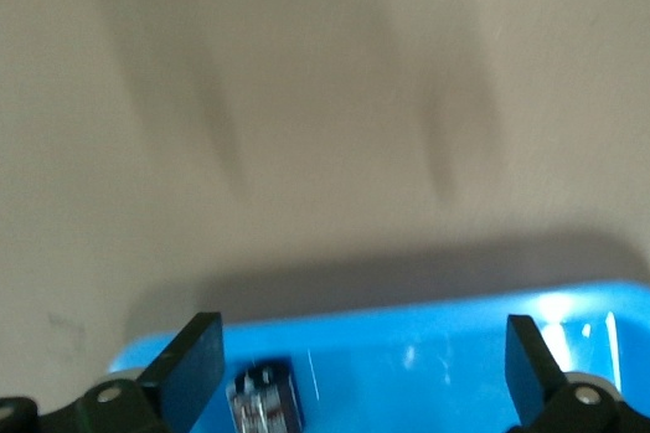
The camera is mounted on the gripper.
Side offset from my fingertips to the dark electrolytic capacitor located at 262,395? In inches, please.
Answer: 2.1 in left.
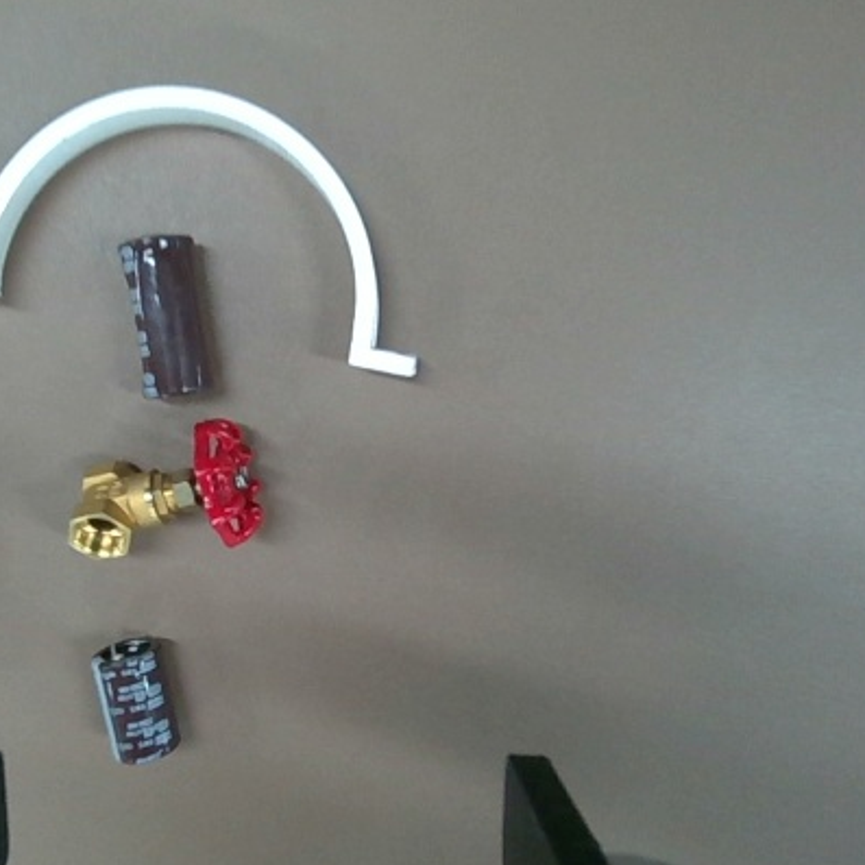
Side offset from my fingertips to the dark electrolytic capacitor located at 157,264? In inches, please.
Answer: 1.9 in left.
